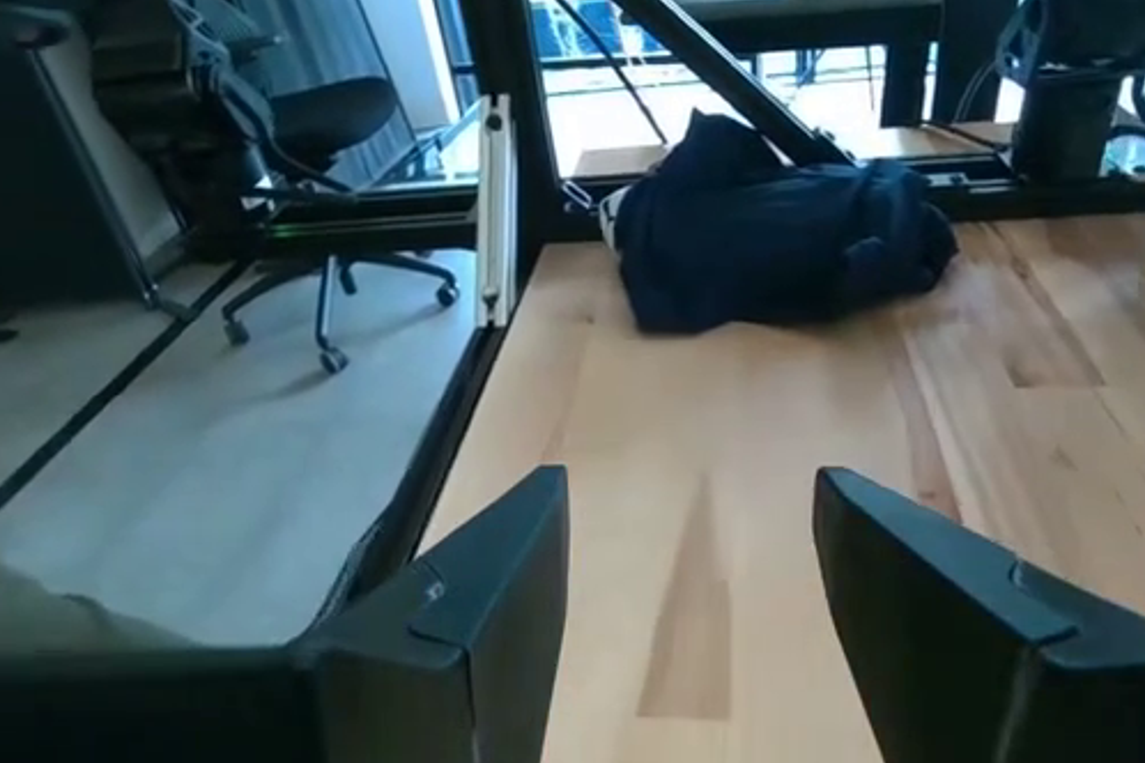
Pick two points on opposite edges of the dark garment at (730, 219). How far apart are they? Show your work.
Actual size ~ 18.3 cm
Endpoints: (613, 230), (925, 203)
Apparent size = sqrt((925 - 613)**2 + (230 - 203)**2) = 313 px
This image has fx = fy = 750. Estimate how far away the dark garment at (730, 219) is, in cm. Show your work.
Distance from the camera = focal length * actual size / apparent size = 750 * 18.3 / 313 = 43.8 cm
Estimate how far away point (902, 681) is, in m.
0.080
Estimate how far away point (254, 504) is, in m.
1.609
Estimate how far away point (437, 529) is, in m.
0.336
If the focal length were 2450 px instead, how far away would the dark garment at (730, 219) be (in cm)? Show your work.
Distance from the camera = focal length * actual size / apparent size = 2450 * 18.3 / 313 = 143.2 cm
